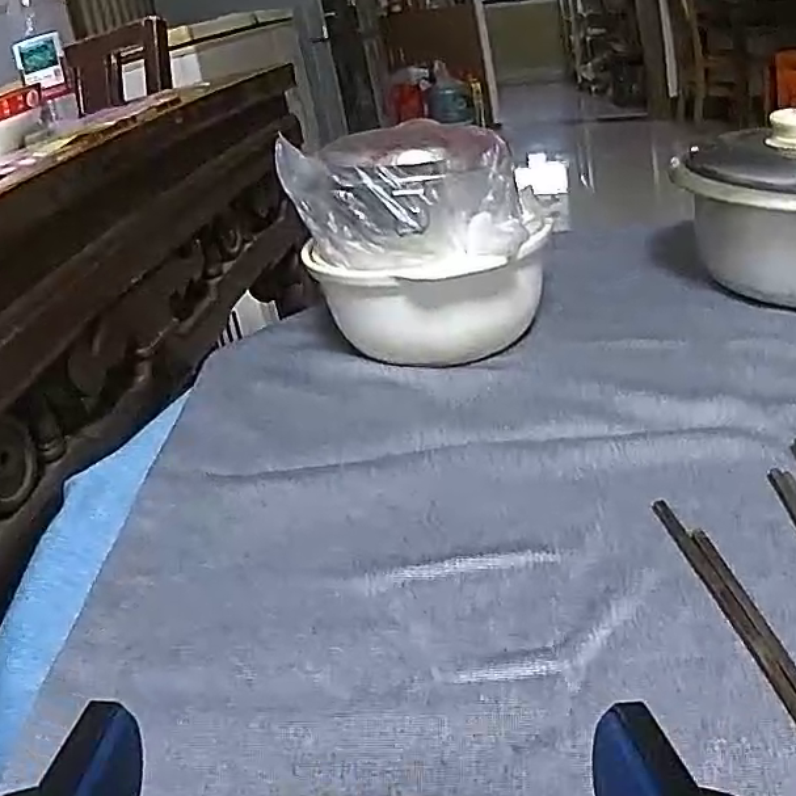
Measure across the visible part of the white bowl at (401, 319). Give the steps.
Physical size: about 14.8 cm
Edges: (328, 308), (541, 290)
Size in the image = sqrt((541 - 328)^2 + (308 - 290)^2) = 214 px
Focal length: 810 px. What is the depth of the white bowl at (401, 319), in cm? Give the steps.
Depth = focal length * physical size / size in the image = 810 * 14.8 / 214 = 56.0 cm
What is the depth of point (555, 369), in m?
0.520
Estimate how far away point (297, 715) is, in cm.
32.3
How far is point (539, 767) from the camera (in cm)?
28.1
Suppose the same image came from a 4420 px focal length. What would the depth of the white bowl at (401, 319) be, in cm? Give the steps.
Depth = focal length * physical size / size in the image = 4420 * 14.8 / 214 = 305.7 cm
